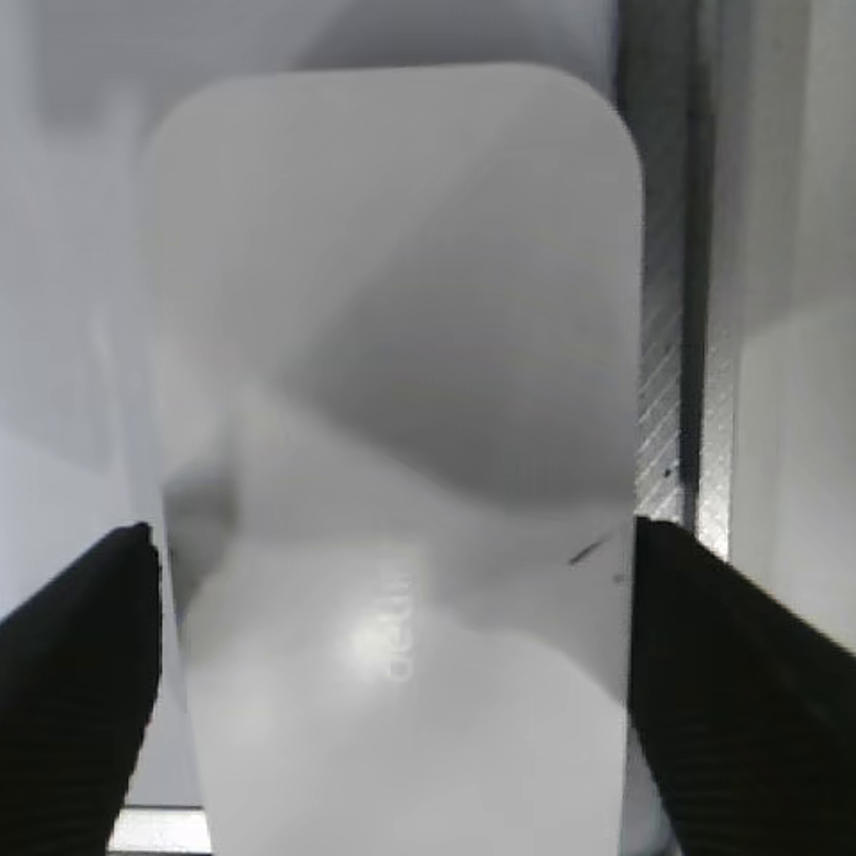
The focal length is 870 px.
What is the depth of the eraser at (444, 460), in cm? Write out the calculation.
Actual size ≈ 5.8 cm
Endpoints: (164, 462), (635, 459)
Size in pixels = √((635 − 164)² + (462 − 459)²) = 471 px
Depth = focal length × actual size / size in pixels = 870 × 5.8 / 471 = 10.7 cm
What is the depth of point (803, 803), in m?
0.07
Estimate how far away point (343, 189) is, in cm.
10.1
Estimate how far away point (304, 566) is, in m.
0.11
